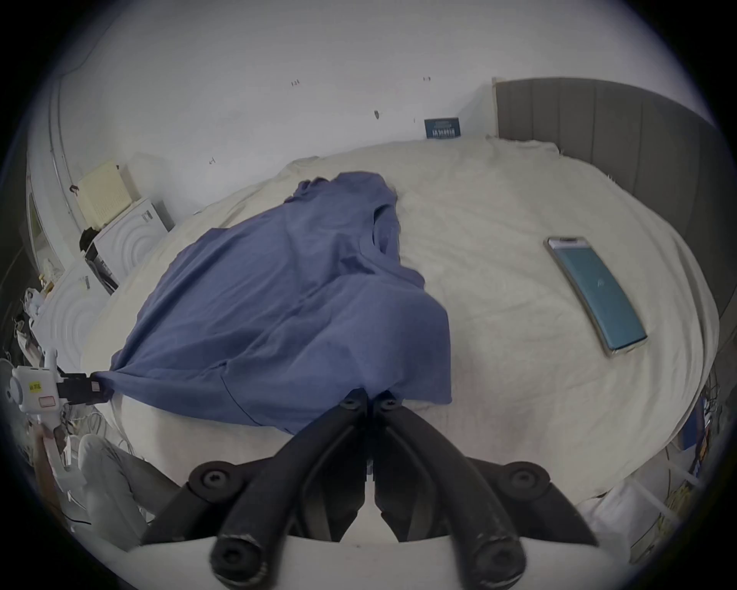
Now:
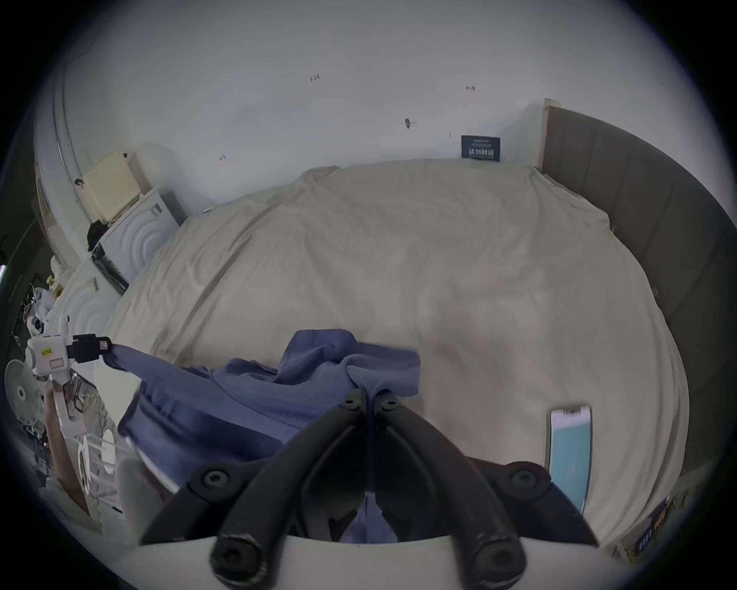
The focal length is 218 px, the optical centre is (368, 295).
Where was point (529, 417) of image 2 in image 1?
[525, 242]
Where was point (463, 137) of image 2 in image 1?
[426, 121]
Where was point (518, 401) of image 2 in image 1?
[508, 232]
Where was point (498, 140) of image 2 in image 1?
[456, 119]
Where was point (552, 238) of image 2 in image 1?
[506, 159]
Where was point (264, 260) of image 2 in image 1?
[257, 211]
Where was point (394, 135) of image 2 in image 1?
[365, 125]
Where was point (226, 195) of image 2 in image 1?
[214, 198]
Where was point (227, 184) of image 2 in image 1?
[215, 187]
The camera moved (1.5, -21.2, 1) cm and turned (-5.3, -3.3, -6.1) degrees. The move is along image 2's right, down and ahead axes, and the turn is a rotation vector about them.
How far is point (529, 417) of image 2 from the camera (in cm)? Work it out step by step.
Same point in image 1: (525, 242)
Lens distortion: too large to triangulate
Depth ≈ 19.1 cm
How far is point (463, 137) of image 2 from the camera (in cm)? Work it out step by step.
Same point in image 1: (426, 121)
Lens distortion: too large to triangulate
Depth ≈ 70.3 cm
